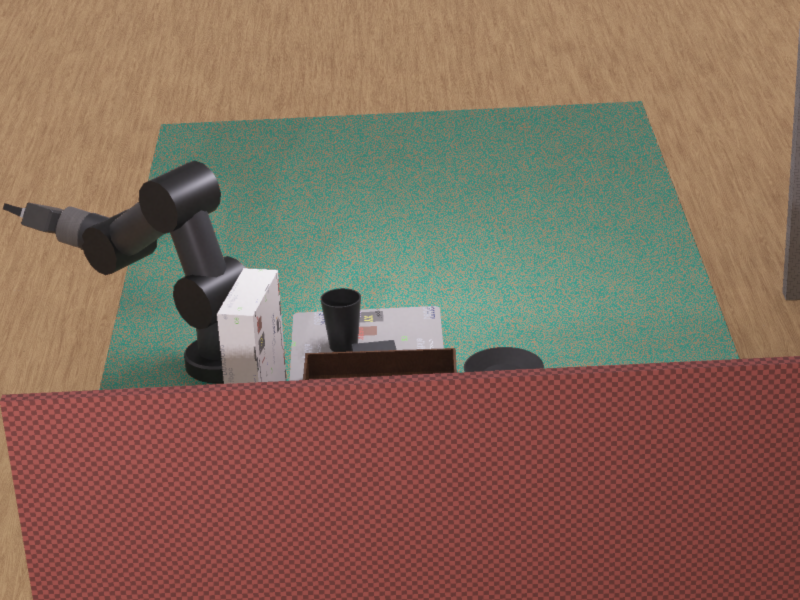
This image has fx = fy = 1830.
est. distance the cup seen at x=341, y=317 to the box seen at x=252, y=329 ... 0.31 metres.
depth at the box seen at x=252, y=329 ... 3.05 metres.
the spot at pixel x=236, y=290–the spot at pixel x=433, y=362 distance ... 0.40 metres.
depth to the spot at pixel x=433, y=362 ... 3.29 metres.
